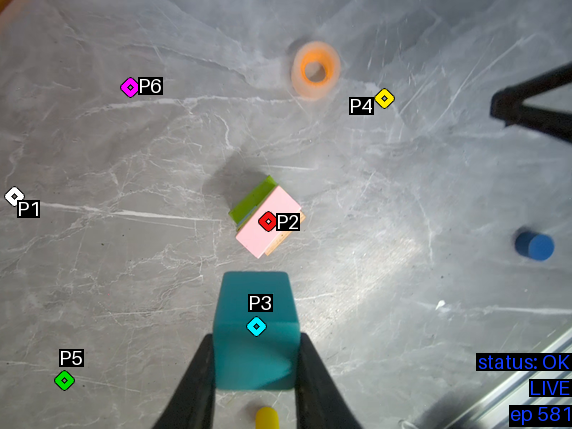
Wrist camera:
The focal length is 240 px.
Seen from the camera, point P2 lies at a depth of twenty-two centimetres.
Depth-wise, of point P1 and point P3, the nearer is point P3.
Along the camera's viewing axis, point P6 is twenty-six centimetres out.
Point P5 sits twenty-eight centimetres from the camera.
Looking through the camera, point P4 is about thirty centimetres away.
